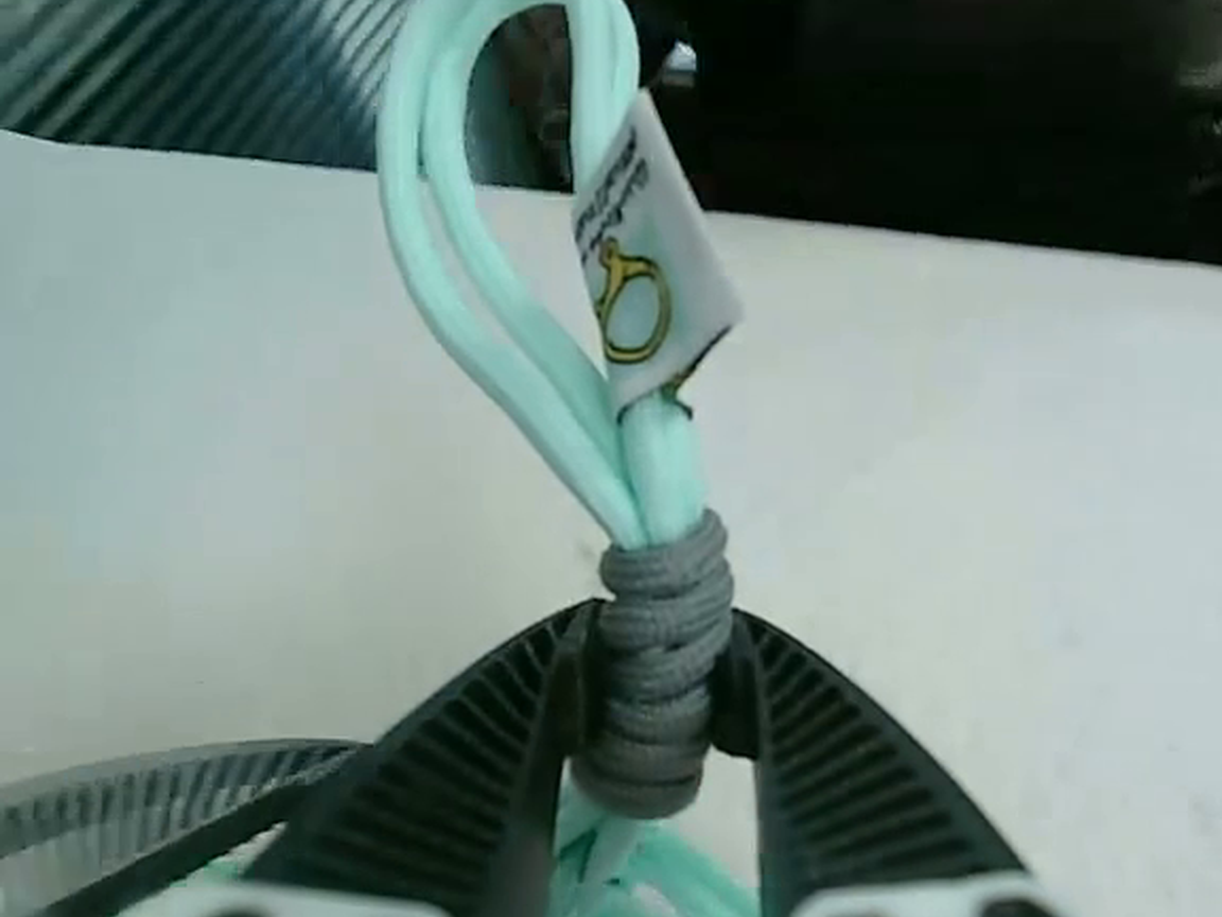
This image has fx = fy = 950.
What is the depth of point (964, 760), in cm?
32.8
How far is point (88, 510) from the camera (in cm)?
42.3
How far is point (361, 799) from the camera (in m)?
0.094
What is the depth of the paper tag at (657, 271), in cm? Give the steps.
True span ≈ 3.2 cm
Endpoints: (623, 127), (683, 381)
Apparent span = √((683 - 623)² + (381 - 127)²) = 261 px
Depth = focal length × true span / apparent span = 950 × 3.2 / 261 = 11.6 cm
